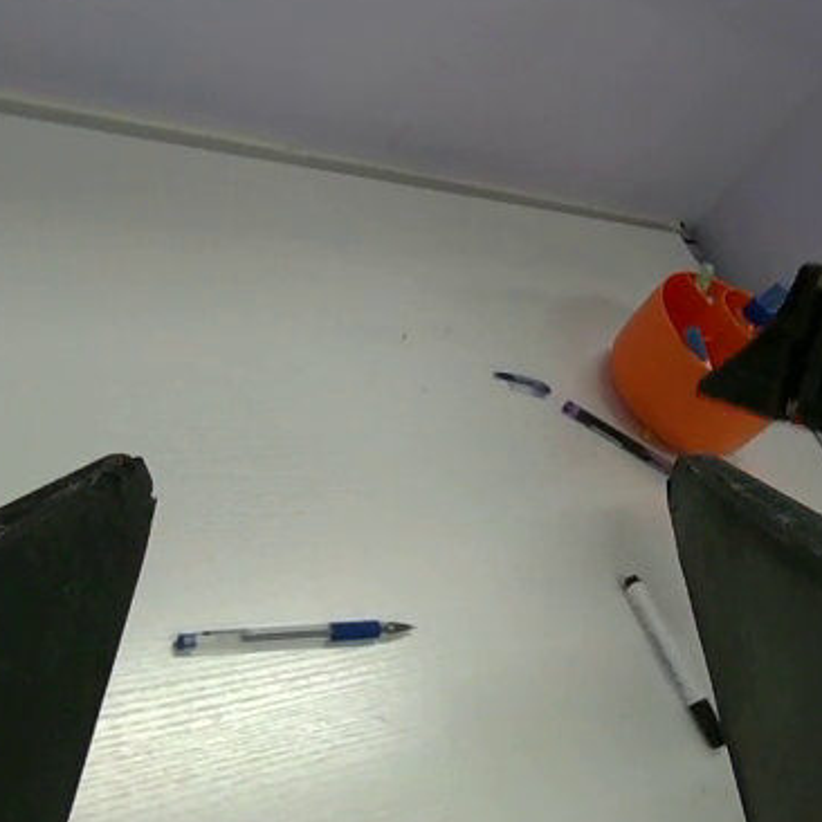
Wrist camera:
The z-distance from the camera to the blue pen at (349, 632) is 19 inches.
The off-center distance of the blue pen at (349, 632) from the gripper centerline is 2 inches left.
